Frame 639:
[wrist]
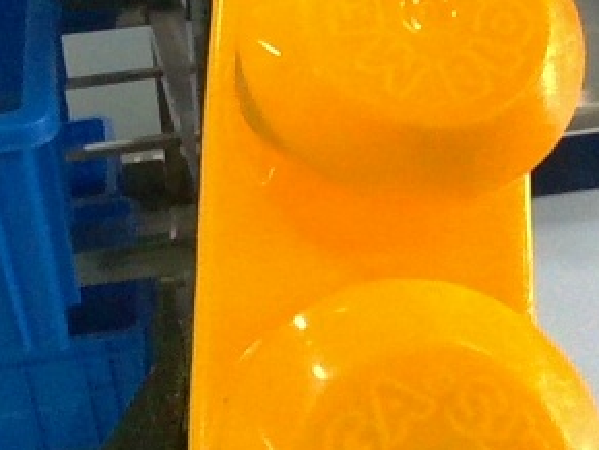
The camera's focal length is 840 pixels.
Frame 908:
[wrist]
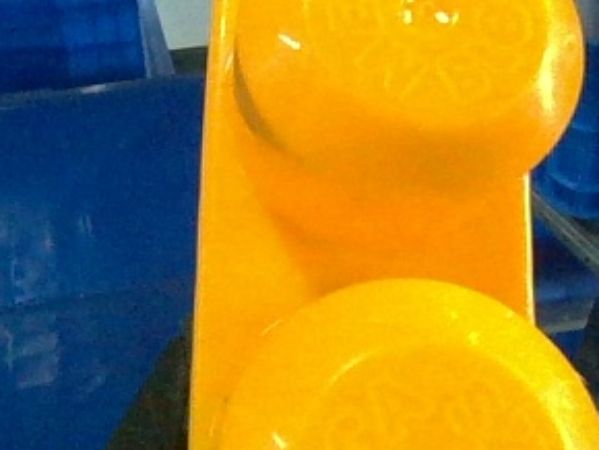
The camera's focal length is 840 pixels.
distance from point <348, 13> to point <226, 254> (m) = 0.03
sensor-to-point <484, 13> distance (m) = 0.06
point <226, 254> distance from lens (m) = 0.08
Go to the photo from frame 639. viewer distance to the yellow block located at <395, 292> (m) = 0.06
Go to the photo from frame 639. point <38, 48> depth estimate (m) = 0.51
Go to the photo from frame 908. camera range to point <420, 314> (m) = 0.06
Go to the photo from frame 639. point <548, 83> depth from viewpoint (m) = 0.06
